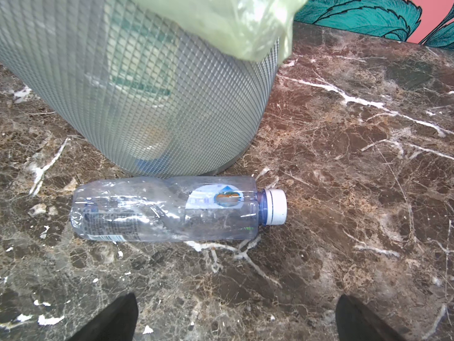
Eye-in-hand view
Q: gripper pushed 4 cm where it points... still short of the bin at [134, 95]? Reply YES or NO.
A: YES
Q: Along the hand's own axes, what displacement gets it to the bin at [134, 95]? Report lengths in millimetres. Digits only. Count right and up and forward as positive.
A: -56, 79, 68
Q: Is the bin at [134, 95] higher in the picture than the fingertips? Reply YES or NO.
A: YES
